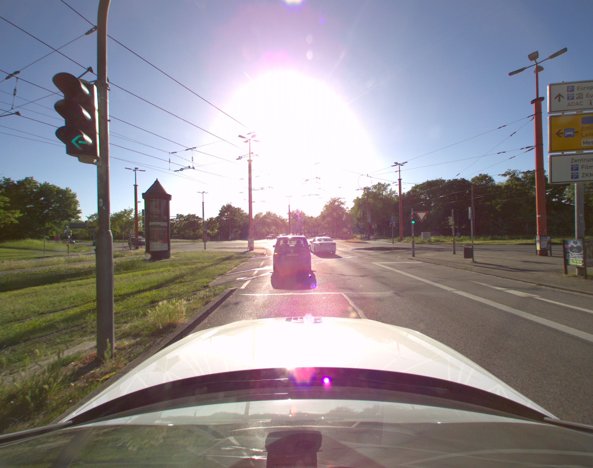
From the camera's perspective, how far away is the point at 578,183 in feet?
28.5

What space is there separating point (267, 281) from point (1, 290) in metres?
8.04

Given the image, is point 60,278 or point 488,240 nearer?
point 60,278

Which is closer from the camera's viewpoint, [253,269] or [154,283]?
[154,283]

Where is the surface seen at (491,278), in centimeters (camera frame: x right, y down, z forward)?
(679, 163, 790)

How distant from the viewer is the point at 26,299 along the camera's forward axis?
561 centimetres

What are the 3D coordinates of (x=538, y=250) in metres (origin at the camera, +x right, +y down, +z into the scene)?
(15.65, 1.14, 14.57)

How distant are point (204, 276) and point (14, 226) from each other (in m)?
50.8

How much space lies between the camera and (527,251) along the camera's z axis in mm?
16864

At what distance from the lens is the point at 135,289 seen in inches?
263

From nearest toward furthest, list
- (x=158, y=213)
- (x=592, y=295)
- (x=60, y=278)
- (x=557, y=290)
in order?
(x=592, y=295) < (x=557, y=290) < (x=60, y=278) < (x=158, y=213)

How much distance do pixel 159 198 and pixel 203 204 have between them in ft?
148

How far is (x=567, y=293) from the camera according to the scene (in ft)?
19.0

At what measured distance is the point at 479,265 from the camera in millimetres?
10766

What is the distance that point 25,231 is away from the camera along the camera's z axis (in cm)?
3771

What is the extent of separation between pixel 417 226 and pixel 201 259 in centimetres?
5865

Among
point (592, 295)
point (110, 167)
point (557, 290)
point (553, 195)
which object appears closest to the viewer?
point (110, 167)

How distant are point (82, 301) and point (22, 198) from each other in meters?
57.2

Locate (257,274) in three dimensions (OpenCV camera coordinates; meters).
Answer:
(-1.83, 1.74, 9.30)

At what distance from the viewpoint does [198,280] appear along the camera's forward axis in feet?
25.5

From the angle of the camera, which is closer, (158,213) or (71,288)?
(71,288)

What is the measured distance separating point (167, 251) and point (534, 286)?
18.1 m

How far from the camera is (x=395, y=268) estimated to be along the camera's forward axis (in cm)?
1056
